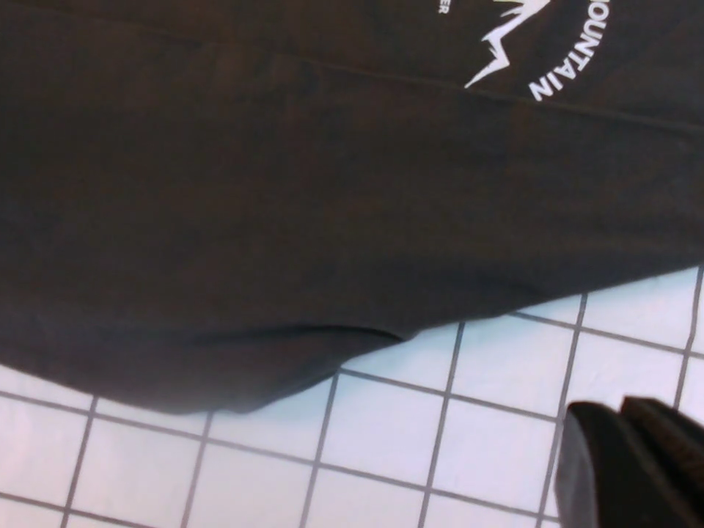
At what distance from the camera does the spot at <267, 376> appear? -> 284 millimeters
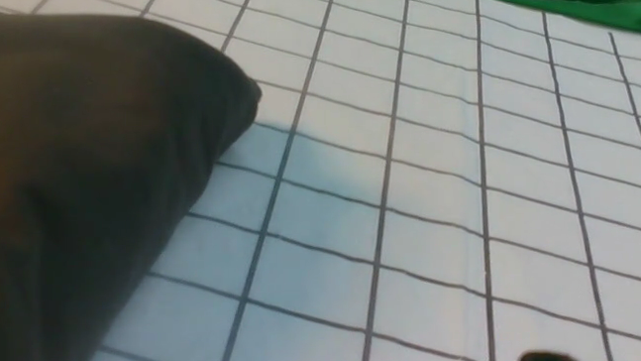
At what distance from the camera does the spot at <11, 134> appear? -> 278 millimeters
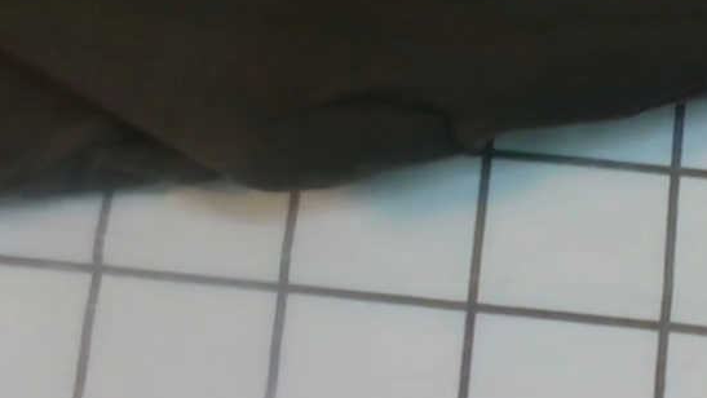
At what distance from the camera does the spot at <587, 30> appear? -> 296 millimeters
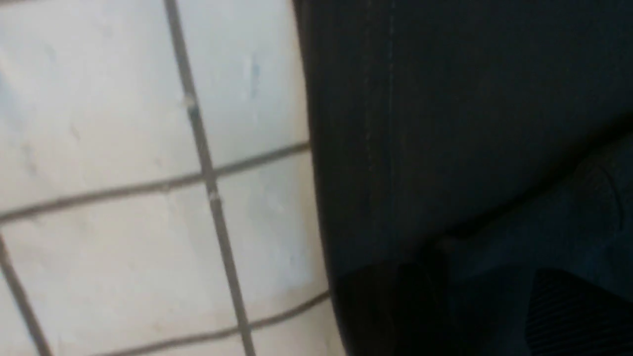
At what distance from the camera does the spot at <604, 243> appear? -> 124 millimeters
